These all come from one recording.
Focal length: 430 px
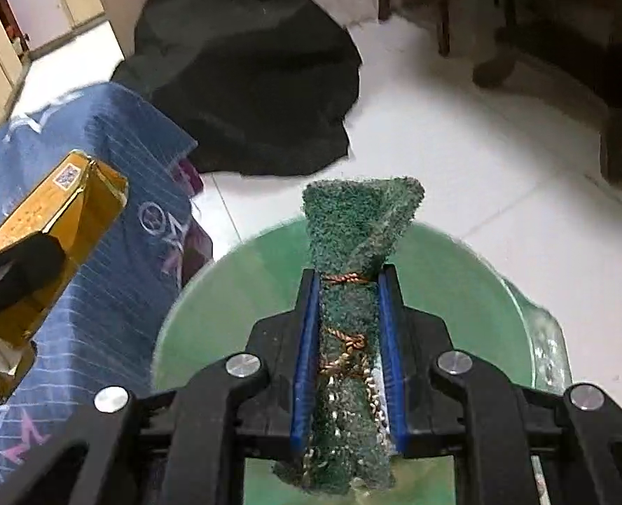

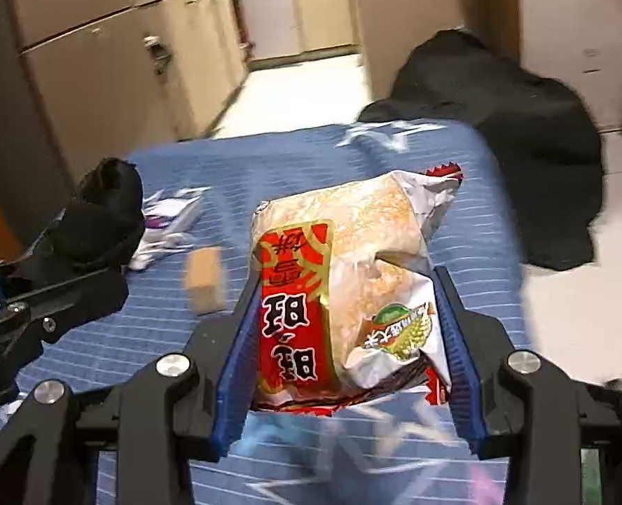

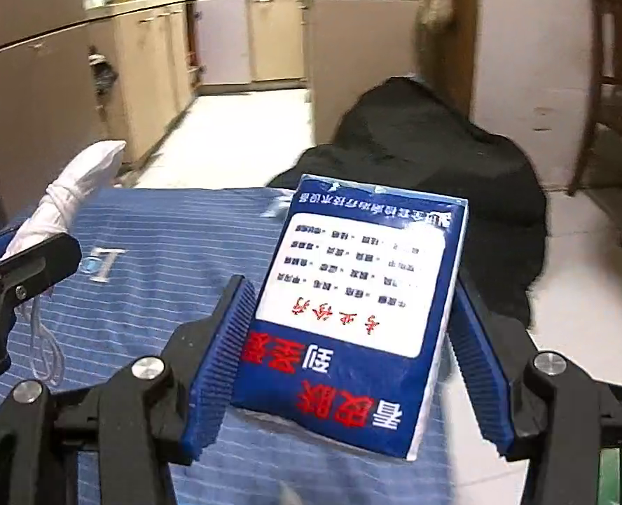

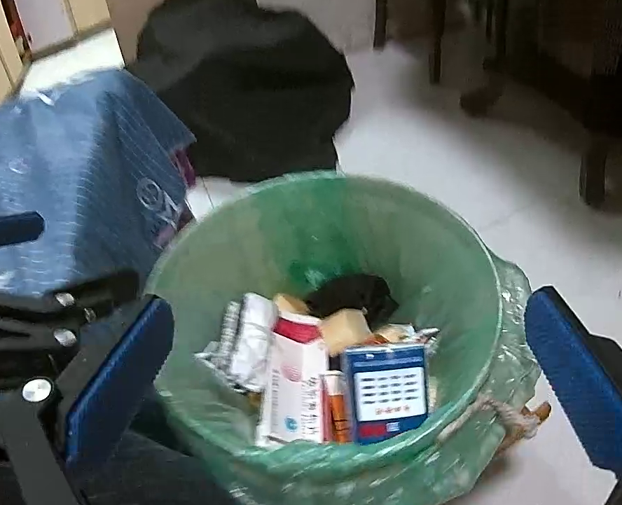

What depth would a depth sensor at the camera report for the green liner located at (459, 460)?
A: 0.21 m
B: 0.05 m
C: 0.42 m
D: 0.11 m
A: 0.21 m
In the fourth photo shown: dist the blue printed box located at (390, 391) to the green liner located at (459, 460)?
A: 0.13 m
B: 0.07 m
B: 0.07 m
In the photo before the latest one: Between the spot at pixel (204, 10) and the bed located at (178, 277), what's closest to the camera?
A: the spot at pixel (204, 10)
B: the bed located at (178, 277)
B: the bed located at (178, 277)
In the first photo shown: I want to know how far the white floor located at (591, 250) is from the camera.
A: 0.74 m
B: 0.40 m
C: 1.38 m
A: 0.74 m
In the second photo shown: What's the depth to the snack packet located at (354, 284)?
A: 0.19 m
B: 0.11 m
B: 0.11 m
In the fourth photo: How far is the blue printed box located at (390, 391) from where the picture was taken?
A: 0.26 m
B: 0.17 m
A: 0.26 m
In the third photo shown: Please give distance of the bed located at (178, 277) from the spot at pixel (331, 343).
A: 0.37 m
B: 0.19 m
A: 0.37 m
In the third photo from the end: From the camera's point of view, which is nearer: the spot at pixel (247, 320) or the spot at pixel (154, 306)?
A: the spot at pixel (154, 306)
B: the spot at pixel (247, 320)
B: the spot at pixel (247, 320)
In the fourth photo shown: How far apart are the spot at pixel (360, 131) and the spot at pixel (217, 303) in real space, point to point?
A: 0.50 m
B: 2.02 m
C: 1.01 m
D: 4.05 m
C: 1.01 m
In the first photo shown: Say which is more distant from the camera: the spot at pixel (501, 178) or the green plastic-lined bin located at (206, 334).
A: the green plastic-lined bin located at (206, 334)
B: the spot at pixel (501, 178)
B: the spot at pixel (501, 178)
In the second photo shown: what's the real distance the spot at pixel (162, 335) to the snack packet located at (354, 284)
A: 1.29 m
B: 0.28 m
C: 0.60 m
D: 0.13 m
B: 0.28 m
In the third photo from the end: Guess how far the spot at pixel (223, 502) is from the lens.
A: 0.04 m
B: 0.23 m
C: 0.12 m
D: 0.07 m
B: 0.23 m
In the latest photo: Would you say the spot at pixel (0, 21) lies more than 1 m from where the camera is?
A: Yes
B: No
A: Yes
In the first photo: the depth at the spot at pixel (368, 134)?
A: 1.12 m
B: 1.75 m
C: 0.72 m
A: 1.12 m
